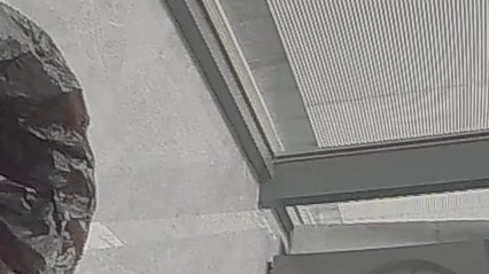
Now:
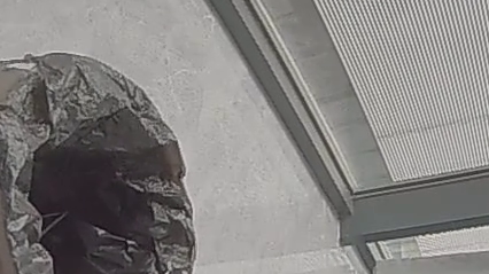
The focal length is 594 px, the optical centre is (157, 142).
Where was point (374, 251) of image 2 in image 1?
[293, 215]
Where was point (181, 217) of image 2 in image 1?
[83, 167]
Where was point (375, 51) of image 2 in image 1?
[304, 17]
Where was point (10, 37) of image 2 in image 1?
out of view
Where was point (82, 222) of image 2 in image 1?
out of view
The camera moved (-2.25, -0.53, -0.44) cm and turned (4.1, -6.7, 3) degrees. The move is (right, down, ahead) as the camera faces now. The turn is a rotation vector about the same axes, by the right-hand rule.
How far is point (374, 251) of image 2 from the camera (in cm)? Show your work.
In image 1: (293, 215)
Lens distortion: too large to triangulate
Depth by eye ~ 194.5 cm
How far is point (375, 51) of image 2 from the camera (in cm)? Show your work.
In image 1: (304, 17)
Lens distortion: too large to triangulate
Depth by eye ~ 138.7 cm
